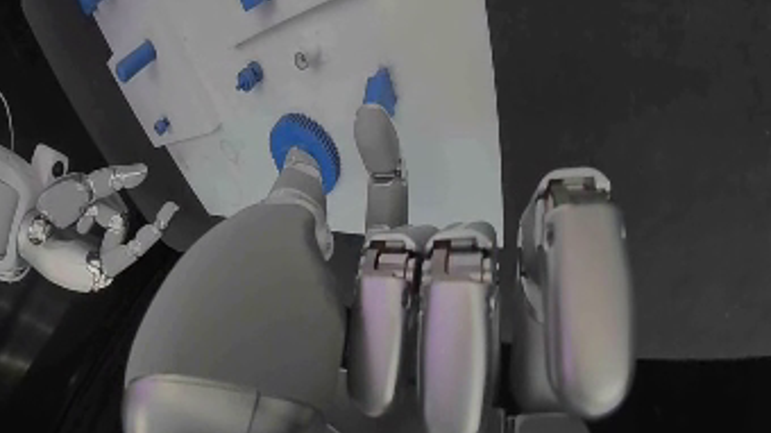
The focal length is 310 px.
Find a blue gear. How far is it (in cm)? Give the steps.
Position in the image: (291, 132)
Edge pixels: (271, 131), (338, 165)
Apparent size = √((338 - 271)² + (165 - 131)²) = 75 px
Real size ≈ 5.4 cm
Distance = focal length × real size / apparent size = 310 × 5.4 / 75 = 22.3 cm
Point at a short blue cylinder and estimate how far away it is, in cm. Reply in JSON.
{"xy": [137, 60], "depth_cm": 21.8}
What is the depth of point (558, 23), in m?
0.116
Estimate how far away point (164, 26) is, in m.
0.217
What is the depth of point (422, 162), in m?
0.198
